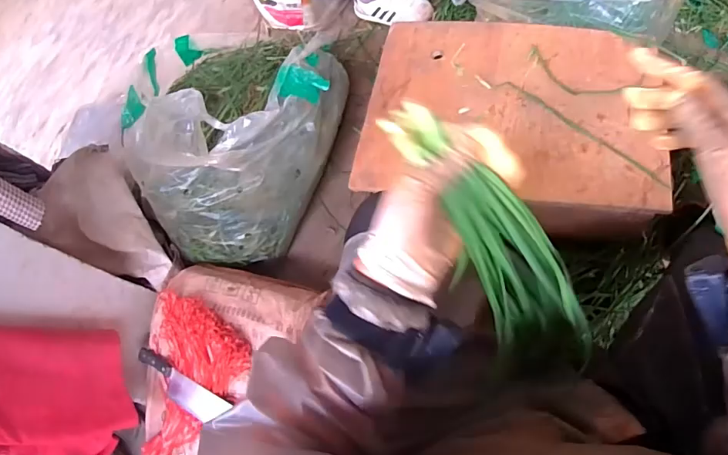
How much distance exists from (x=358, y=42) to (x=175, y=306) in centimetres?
84.2

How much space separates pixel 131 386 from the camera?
0.914m

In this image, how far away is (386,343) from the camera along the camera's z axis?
35.7 centimetres

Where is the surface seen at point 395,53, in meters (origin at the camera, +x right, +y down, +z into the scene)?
(0.049, -0.322, 0.842)

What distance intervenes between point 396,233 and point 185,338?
675mm

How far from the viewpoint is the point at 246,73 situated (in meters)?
1.059

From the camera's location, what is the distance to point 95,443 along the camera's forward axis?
780 millimetres

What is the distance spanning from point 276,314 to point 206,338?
14.4 cm

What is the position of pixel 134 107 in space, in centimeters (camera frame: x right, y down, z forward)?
(-48.1, -23.4, 86.6)

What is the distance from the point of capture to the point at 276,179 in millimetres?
982

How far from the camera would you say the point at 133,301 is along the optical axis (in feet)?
3.090

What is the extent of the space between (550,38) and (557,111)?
16.8 centimetres

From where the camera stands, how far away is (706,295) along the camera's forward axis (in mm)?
278

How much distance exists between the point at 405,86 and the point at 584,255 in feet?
1.494

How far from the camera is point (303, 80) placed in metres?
0.959

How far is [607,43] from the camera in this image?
74.7 cm

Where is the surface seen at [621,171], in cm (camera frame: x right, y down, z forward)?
(39.1, -8.8, 64.7)
